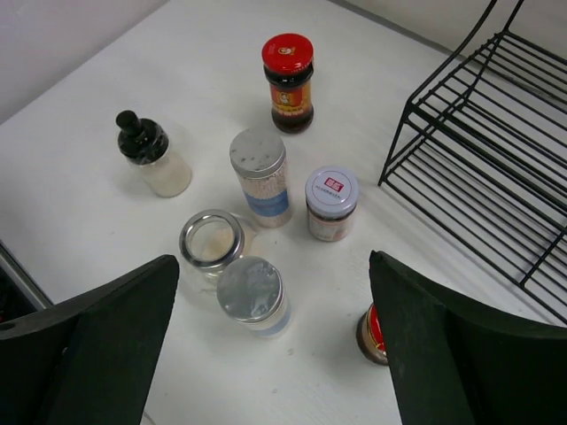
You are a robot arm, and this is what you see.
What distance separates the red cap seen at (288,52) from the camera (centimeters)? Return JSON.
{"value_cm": 43.4}
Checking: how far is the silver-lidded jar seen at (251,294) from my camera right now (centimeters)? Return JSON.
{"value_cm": 29.9}
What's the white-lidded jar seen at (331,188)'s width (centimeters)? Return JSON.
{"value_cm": 5.5}
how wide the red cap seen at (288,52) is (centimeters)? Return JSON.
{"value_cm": 6.3}
